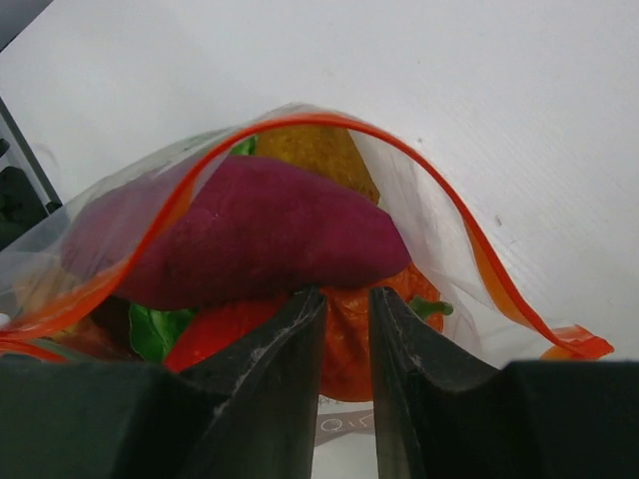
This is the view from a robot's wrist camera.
Which of the spot at pixel 218,314 and the spot at pixel 618,92 is the camera farther from? -> the spot at pixel 618,92
How much distance separates the camera from the spot at pixel 479,339? -> 31.0 cm
Along the viewing direction, how far away is the spot at pixel 396,425? -> 7.3 cm
What is the distance between the camera and the spot at pixel 182,25? -> 44.3 cm
From where this photo was taken, how far away is the spot at pixel 548,25? -> 32.7 cm
What's the distance from my viewpoint to the spot at pixel 553,171? -> 31.0 cm
So how far is the spot at pixel 618,92 from the spot at pixel 479,339? -> 21.3 cm
